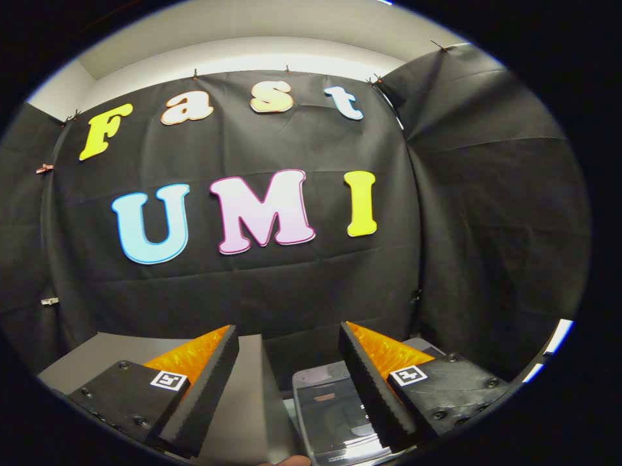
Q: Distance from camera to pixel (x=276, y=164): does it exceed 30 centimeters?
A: Yep.
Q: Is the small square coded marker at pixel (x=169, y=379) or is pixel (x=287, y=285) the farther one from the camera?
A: Pixel (x=287, y=285).
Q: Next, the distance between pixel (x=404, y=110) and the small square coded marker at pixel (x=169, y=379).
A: 129.6 centimeters.
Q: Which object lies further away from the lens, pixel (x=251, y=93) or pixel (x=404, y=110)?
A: Pixel (x=404, y=110).
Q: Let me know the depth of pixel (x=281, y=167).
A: 75.0 centimeters.
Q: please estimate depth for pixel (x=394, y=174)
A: 89.6 centimeters.
